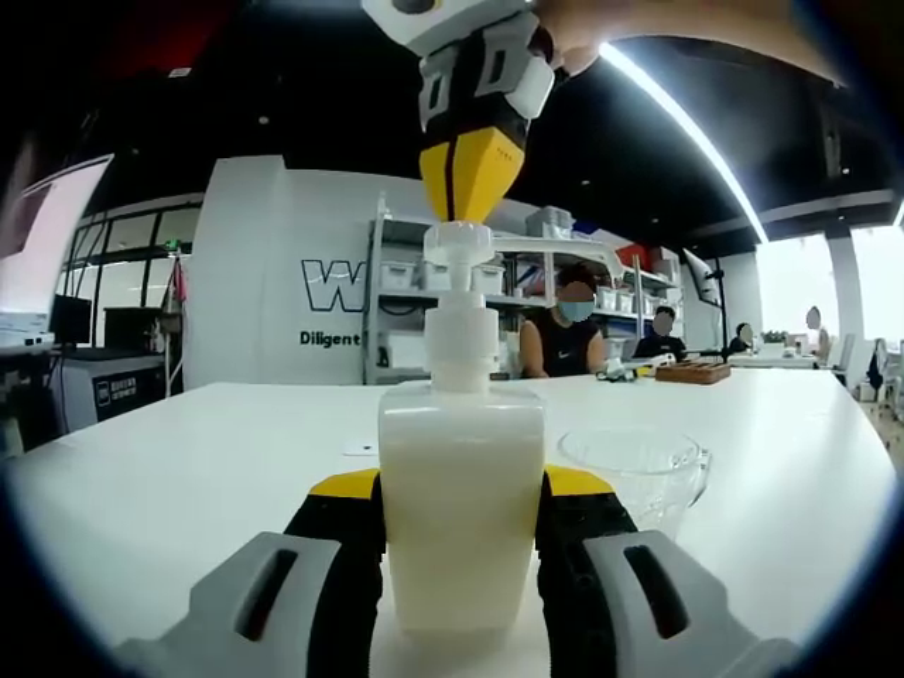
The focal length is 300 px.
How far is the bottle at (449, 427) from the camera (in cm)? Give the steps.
Real size: about 5.2 cm
Edges: (380, 427), (543, 427)
Apparent size = 543 - 380 = 163 px
Depth = focal length * real size / apparent size = 300 * 5.2 / 163 = 9.6 cm
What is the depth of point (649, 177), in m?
2.376
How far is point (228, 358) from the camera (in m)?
1.950
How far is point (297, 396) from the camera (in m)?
0.683
